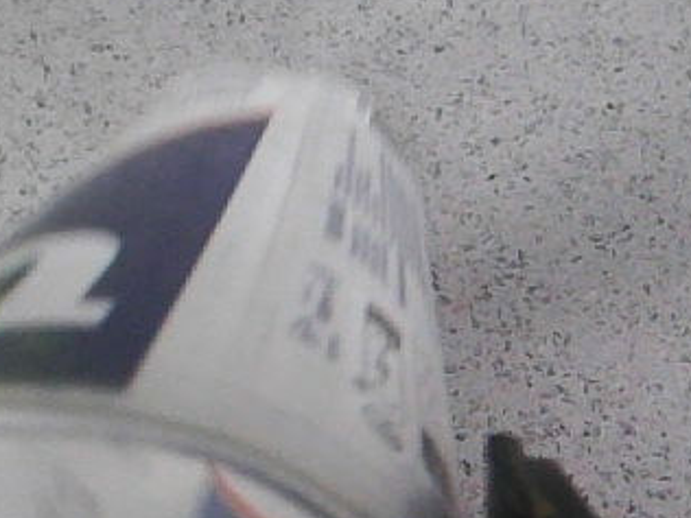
### Out of point (385,53) and point (36,344), which one is the farther away?
A. point (385,53) B. point (36,344)
A

### Out of point (650,208) and point (112,169), which one is the farther away?
A. point (112,169) B. point (650,208)
B

### Out of point (86,73) and point (628,372), which one is the farther away?
A. point (86,73) B. point (628,372)
A

### Guess how far point (440,293) is from the lens.
A. 0.543 m B. 0.160 m C. 0.295 m
C

### What distance is there between point (36,344) and point (385,53)?
A. 0.215 m B. 0.154 m
A

